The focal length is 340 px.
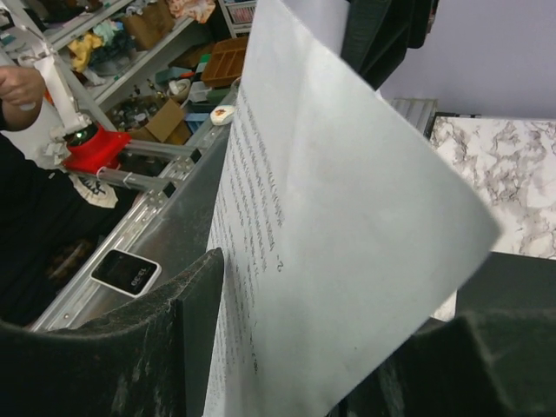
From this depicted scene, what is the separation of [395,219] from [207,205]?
71.4 centimetres

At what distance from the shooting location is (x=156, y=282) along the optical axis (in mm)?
650

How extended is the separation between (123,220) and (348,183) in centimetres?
82.6

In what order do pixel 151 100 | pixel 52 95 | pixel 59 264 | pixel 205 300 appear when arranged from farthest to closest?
pixel 151 100
pixel 59 264
pixel 52 95
pixel 205 300

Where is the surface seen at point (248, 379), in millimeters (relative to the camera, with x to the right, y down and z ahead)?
(-12, 60, 121)

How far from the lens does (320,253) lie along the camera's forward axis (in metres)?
0.08

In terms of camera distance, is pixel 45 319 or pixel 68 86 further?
pixel 68 86

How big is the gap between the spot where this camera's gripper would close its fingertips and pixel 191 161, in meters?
0.76

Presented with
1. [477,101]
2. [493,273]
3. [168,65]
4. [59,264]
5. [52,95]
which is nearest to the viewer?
[493,273]

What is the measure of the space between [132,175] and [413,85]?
702mm

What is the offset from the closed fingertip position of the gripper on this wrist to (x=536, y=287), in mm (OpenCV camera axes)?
(352, 85, 307)

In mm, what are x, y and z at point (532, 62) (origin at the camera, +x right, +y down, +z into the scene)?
(459, -271, 612)

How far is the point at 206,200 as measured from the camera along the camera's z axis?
0.76 m

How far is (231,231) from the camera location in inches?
5.65

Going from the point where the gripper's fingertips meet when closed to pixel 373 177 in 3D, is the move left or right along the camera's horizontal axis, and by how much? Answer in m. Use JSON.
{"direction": "right", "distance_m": 0.024}

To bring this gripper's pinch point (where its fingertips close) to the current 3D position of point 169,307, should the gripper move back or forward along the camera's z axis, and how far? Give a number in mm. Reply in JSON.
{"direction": "back", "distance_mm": 66}

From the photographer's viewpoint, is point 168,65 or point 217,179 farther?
point 168,65

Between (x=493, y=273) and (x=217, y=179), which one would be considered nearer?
(x=493, y=273)

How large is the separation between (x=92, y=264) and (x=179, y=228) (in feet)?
0.68

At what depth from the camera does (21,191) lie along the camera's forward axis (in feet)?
2.97

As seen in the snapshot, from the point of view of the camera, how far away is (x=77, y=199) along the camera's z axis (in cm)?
98.8

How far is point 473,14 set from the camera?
0.60 meters

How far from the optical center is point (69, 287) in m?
0.71

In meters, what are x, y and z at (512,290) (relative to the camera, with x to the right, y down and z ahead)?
(0.318, 0.109, 0.462)

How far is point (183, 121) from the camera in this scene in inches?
90.37

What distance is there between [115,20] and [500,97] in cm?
200.1

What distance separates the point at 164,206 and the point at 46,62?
455 millimetres
